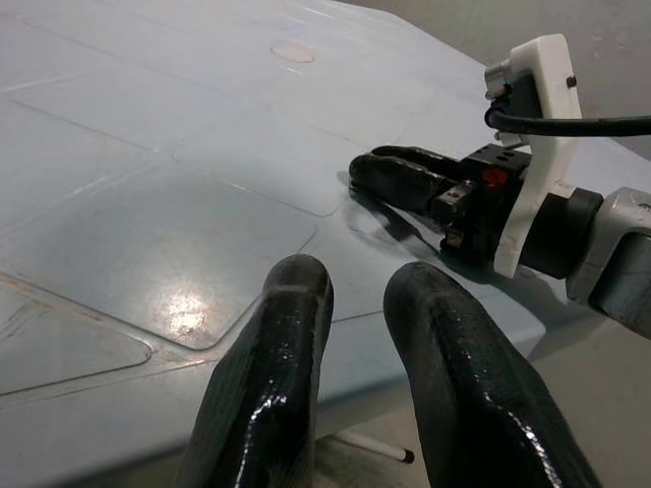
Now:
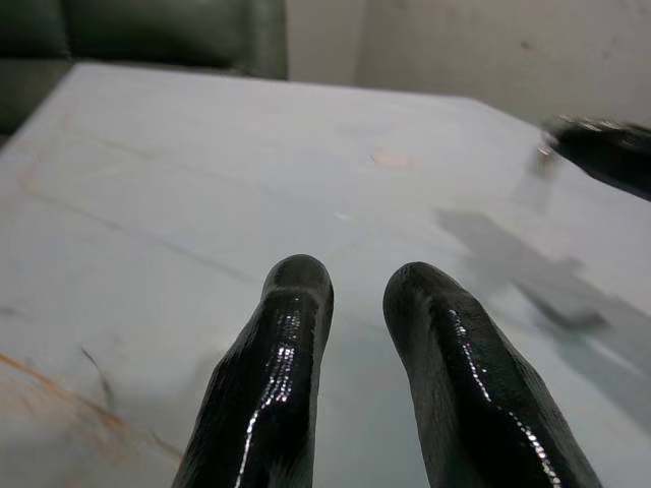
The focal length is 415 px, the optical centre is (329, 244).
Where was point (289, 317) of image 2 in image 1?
on the gripper
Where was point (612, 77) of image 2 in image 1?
out of view
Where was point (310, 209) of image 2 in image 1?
[195, 91]
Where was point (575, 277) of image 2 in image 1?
hidden
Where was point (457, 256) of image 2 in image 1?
[344, 142]
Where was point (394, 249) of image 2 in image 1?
[280, 132]
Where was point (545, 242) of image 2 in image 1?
[434, 137]
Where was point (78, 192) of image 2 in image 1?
out of view
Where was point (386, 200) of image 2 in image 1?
[280, 90]
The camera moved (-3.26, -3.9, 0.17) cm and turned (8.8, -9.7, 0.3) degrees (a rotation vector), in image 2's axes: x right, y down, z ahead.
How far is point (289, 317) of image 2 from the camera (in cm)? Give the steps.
Match in image 1: it moves with the camera, so can't triangulate
Depth: about 7.0 cm
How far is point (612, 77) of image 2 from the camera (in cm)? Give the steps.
Match in image 1: out of view, so can't triangulate
Depth: about 82.7 cm
